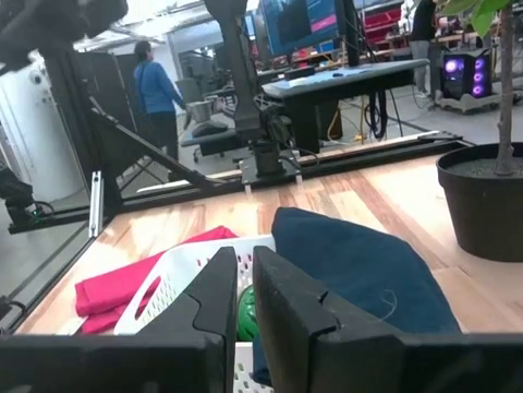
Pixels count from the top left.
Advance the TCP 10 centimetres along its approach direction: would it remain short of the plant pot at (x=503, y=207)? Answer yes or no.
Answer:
yes
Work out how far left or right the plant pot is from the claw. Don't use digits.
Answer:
twenty-eight centimetres right
